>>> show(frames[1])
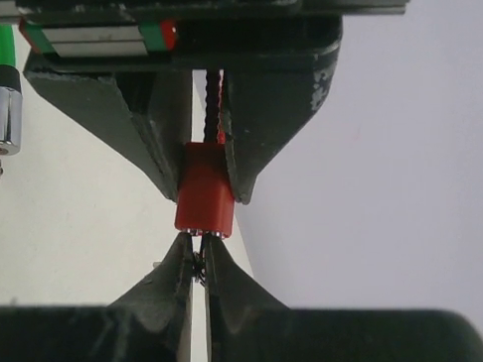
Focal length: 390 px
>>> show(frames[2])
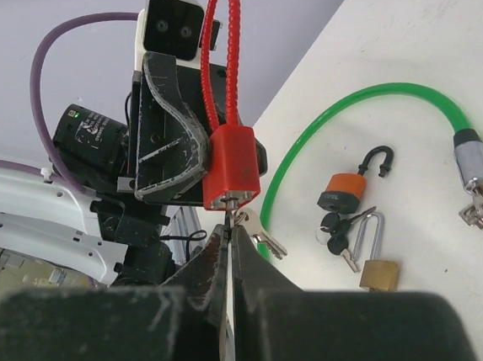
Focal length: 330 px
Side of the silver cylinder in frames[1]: left.
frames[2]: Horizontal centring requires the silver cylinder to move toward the left.
